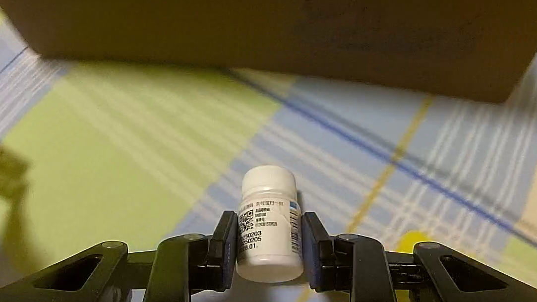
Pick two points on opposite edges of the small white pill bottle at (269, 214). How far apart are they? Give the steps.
Physical span ≈ 4.5 cm
Endpoints: (269, 165), (269, 283)
Span in pixels = 283 − 165 = 118 px
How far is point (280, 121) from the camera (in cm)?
19.6
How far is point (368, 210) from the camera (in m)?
0.166
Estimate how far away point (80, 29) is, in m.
0.207
